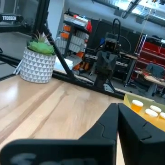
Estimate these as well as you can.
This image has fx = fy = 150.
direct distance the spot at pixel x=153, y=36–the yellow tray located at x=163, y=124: 4.90m
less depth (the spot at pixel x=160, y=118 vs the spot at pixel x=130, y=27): The spot at pixel x=160, y=118
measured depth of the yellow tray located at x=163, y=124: 0.48m
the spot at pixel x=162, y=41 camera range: 4.19m
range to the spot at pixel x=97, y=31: 3.84m
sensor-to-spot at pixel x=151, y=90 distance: 2.85m
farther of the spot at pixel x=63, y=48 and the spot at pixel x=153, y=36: The spot at pixel x=153, y=36
